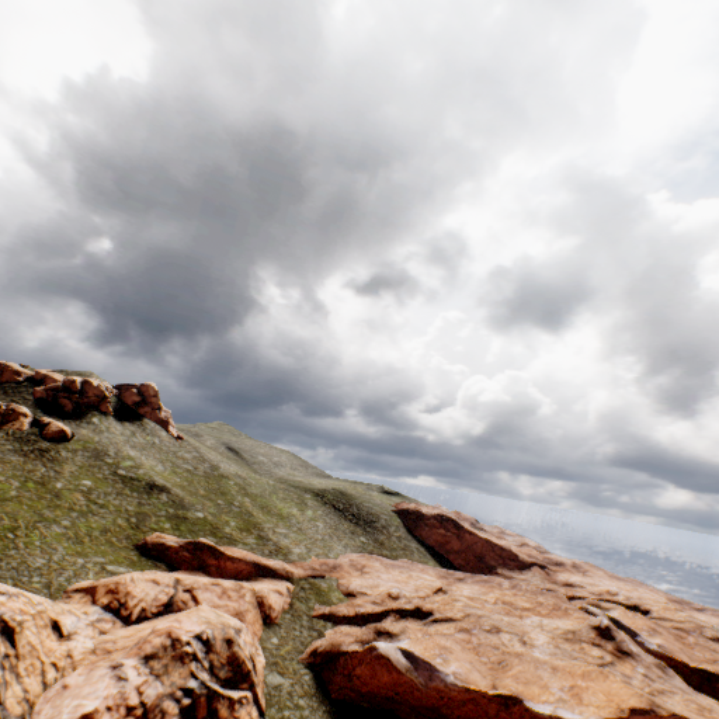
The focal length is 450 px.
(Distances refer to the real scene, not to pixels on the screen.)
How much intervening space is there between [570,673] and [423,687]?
13.8m

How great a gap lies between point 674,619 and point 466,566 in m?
29.0

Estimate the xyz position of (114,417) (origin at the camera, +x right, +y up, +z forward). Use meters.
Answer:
(-40.78, -10.03, 71.52)

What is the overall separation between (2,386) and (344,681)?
67.2 m

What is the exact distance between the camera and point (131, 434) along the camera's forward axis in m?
71.5

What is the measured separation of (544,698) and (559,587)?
43.8m

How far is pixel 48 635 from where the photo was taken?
2739cm

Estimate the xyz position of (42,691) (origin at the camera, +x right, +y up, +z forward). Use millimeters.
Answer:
(-19344, -20352, 24759)

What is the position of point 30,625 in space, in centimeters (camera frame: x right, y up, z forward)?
(-2111, -1713, 2625)

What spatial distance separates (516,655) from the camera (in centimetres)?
4151

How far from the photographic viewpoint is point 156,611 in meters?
35.6

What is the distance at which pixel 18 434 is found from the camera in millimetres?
57188

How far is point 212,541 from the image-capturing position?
53027mm

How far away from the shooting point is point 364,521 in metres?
76.3

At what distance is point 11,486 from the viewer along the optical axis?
46.6m

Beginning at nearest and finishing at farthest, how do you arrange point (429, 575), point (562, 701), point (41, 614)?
1. point (41, 614)
2. point (562, 701)
3. point (429, 575)

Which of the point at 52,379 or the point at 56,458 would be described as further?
the point at 52,379

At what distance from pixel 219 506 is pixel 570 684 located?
46.4 meters

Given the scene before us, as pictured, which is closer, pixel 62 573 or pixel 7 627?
pixel 7 627

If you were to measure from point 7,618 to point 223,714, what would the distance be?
579 inches

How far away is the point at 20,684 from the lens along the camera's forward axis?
23708 millimetres

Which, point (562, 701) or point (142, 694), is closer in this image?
point (142, 694)

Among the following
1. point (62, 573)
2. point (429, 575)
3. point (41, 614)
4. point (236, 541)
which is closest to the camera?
point (41, 614)
